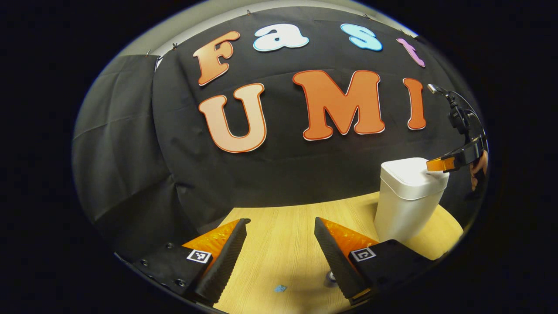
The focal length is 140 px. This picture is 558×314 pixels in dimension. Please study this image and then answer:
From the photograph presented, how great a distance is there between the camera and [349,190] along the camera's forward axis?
24.3 cm

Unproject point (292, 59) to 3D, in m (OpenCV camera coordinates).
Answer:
(0.019, -0.161, 0.149)

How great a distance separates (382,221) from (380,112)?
0.649 feet

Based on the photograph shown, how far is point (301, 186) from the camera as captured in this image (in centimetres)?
24.0

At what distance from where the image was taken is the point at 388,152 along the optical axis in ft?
0.640

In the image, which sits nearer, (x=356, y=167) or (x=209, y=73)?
(x=209, y=73)

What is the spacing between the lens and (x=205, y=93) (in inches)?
7.02

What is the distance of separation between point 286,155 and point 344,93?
14.0cm

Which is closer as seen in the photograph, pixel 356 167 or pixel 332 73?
pixel 332 73

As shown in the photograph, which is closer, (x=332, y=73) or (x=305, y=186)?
(x=332, y=73)

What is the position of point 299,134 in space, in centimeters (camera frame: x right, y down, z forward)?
(3.0, -4.0, 19.7)

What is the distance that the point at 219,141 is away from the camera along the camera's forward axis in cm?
20.9

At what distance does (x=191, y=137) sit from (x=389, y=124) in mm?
338

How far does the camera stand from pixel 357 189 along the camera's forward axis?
9.52 inches

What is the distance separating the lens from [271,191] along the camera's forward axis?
24.8 centimetres

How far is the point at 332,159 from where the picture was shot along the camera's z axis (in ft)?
0.693

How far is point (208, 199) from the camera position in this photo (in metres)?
0.239

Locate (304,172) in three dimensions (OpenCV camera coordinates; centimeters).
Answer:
(4.2, 2.3, 22.5)

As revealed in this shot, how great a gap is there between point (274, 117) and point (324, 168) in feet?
0.395

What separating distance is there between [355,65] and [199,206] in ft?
1.290

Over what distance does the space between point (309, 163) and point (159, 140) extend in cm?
26.1
